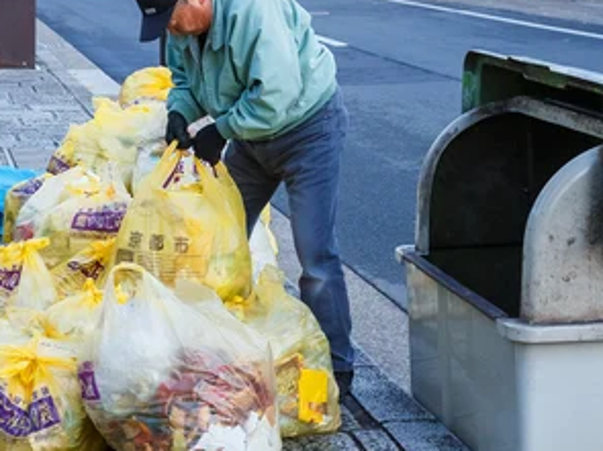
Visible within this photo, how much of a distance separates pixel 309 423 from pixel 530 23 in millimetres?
19336

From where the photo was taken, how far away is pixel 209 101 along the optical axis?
542 cm

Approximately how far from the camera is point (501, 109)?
17.7 ft

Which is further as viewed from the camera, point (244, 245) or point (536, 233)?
point (244, 245)

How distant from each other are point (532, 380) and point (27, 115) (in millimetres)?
8936

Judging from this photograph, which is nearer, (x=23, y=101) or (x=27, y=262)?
(x=27, y=262)

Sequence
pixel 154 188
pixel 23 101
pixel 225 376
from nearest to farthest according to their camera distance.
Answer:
pixel 225 376, pixel 154 188, pixel 23 101

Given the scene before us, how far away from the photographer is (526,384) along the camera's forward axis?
454 centimetres

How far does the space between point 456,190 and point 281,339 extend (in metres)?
0.87

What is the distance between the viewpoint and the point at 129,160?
7242 mm

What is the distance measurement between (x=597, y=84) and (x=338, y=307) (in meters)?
1.35

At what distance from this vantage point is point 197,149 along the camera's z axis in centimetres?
533

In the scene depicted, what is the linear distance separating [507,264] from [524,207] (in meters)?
0.20

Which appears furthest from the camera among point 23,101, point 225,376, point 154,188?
point 23,101

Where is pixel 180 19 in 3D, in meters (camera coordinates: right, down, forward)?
(-0.36, -0.61, 5.09)

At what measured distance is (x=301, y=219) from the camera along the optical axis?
218 inches

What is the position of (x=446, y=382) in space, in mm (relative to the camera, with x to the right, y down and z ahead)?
(439, 476, 5210)

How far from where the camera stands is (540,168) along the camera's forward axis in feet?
18.4

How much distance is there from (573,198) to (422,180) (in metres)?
1.16

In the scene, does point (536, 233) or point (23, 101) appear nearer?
point (536, 233)

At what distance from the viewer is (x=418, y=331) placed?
5.50 meters

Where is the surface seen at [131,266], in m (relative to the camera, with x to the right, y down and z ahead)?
(-0.46, 0.11, 4.67)

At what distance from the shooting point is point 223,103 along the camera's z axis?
5.38m
